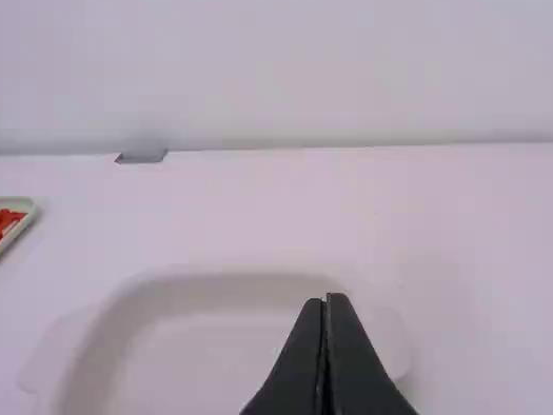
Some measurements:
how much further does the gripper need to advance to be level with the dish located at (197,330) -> about 16.1 centimeters
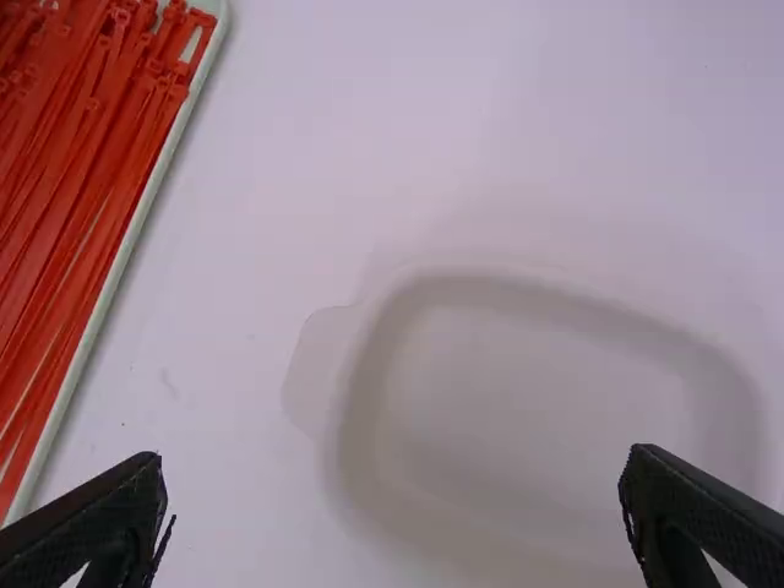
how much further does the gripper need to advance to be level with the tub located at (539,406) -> about 13.0 centimeters
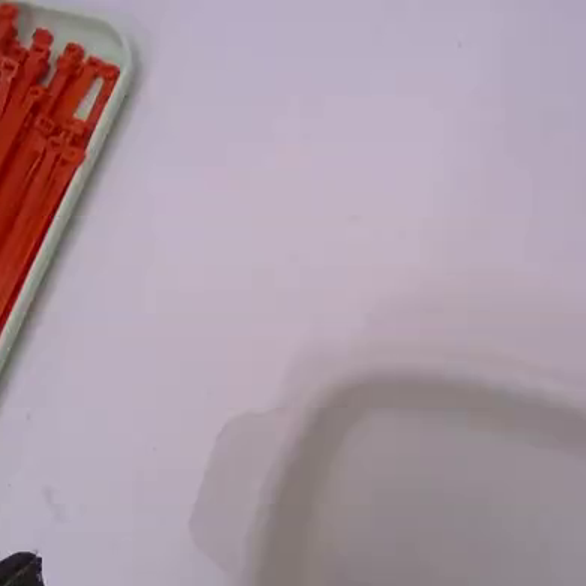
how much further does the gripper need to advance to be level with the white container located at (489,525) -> about 12.8 centimeters
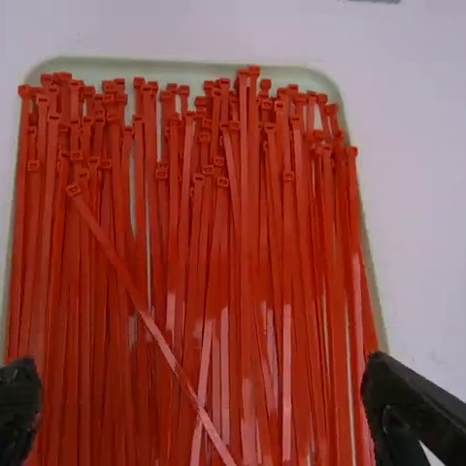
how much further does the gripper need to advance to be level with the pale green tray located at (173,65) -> about 28.3 centimeters
